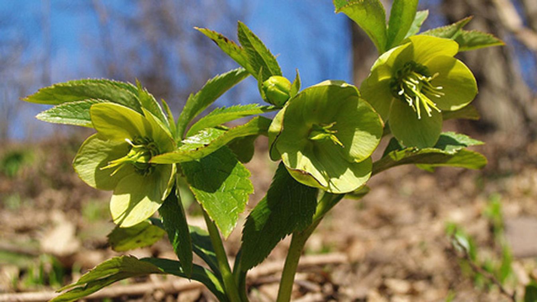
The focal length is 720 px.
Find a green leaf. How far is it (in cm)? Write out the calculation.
Location: (212, 141)
Edges: (150, 161), (270, 120)
Span in the image = sqrt((270 - 150)**2 + (161 - 120)**2) = 127 px
Physical span ~ 4.3 cm
Depth = focal length * physical span / span in the image = 720 * 4.3 / 127 = 24.4 cm
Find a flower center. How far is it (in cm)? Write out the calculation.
Location: (416, 87)
Edges: (399, 69), (438, 111)
Span in the image = sqrt((438 - 399)**2 + (111 - 69)**2) = 57 px
Physical span ~ 2.1 cm
Depth = focal length * physical span / span in the image = 720 * 2.1 / 57 = 26.5 cm
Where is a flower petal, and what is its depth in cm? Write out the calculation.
Location: (139, 196)
Edges: (114, 220), (171, 166)
Span in the image = sqrt((171 - 114)**2 + (220 - 166)**2) = 79 px
Physical span ~ 2.8 cm
Depth = focal length * physical span / span in the image = 720 * 2.8 / 79 = 25.5 cm
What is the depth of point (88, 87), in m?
0.261
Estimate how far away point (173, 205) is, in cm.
25.4
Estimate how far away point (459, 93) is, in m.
0.273
